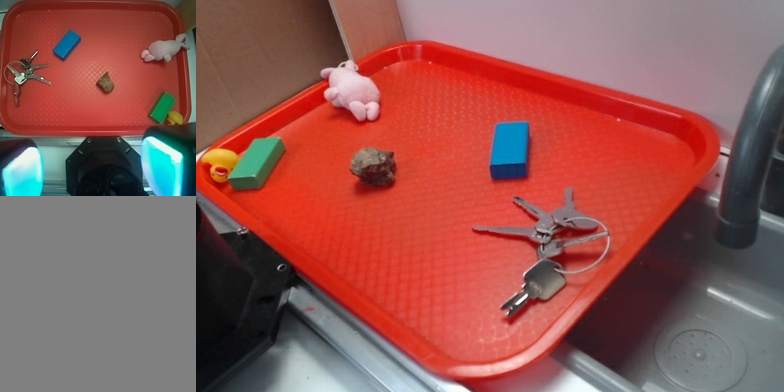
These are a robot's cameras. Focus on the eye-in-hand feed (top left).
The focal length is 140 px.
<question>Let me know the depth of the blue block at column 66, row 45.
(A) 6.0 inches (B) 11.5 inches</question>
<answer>B</answer>
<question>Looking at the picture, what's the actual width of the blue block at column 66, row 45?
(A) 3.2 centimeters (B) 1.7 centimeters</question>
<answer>A</answer>
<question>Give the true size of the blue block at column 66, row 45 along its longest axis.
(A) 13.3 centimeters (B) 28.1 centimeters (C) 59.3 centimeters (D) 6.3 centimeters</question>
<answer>D</answer>
